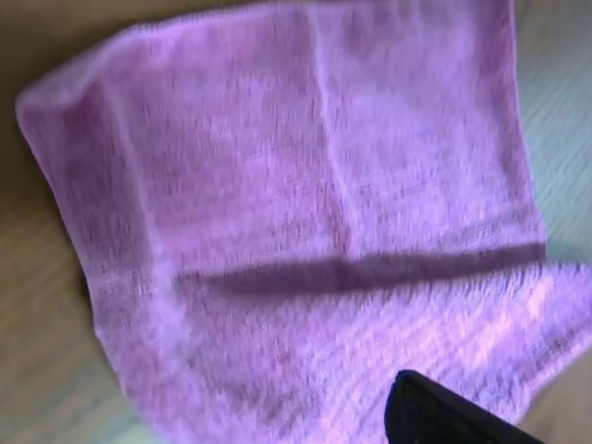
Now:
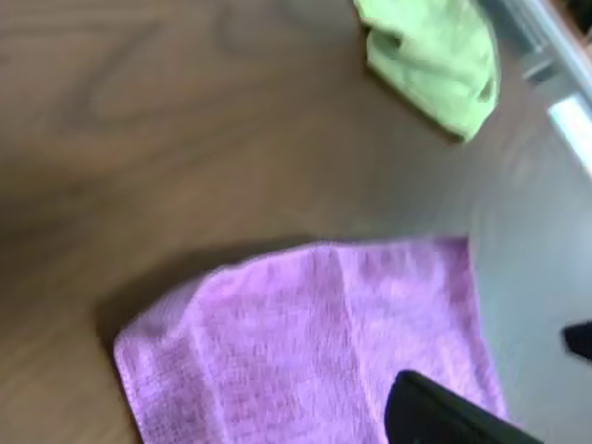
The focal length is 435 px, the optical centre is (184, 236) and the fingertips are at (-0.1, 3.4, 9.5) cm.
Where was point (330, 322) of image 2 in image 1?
[293, 94]
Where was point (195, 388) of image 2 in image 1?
[109, 156]
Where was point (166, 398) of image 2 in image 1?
[81, 168]
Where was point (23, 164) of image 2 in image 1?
out of view
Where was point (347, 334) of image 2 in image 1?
[314, 106]
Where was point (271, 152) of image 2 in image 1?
out of view
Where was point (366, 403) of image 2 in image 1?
[333, 182]
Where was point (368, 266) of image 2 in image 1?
[355, 29]
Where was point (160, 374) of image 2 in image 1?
[72, 142]
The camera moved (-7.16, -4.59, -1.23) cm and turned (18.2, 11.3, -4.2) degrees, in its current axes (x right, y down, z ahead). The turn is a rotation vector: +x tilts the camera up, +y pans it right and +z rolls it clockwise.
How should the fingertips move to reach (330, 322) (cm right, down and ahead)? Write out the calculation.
Match in image 1: (293, 94)
Lens distortion: small
With the camera's turn undone = (293, 94) rotated by (-18.2, -11.3, 4.2) degrees = (206, 244)
Shift in x = 206 - 330 = -124 px
Pixels from centre = 206 - 184 = 22 px
Depth = (focal length * move right - pixels from centre * move ahead) / shift = (435 * (-7.16) - 22 * (-1.23)) / (-124) = (-3114.6 - (-27.06)) / (-124) = -3087.54 / (-124) = 24.9 cm
Right of the camera = (x - centre x) * depth / focal length = (330 - 184) * 24.9 / 435 = 8.4 cm
Down from the camera = (y - centre y) * depth / focal length = (322 - 236) * 24.9 / 435 = 4.9 cm
From the fingertips = (right, down, depth) - fingertips = (8.4, 4.9, 24.9) - (-0.1, 3.4, 9.5) = (8.5, 1.5, 15.4) cm
Between the fingers? no
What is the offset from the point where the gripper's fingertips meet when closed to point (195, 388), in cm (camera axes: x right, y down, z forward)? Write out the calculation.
Match in image 1: (109, 156)
Lens distortion: small
With the camera's turn undone = (109, 156) rotated by (-18.2, -11.3, 4.2) degrees = (18, 286)
Shift in x = 18 - 195 = -177 px
Pixels from centre = 18 - 184 = -166 px
Depth = (focal length * move right - pixels from centre * move ahead) / shift = (435 * (-7.16) - (-166) * (-1.23)) / (-177) = (-3114.6 - 204.18) / (-177) = -3318.78 / (-177) = 18.8 cm
Right of the camera = (x - centre x) * depth / focal length = (195 - 184) * 18.8 / 435 = 0.5 cm
Down from the camera = (y - centre y) * depth / focal length = (388 - 236) * 18.8 / 435 = 6.6 cm
From the fingertips = (right, down, depth) - fingertips = (0.5, 6.6, 18.8) - (-0.1, 3.4, 9.5) = (0.6, 3.2, 9.3) cm
Between the fingers? no
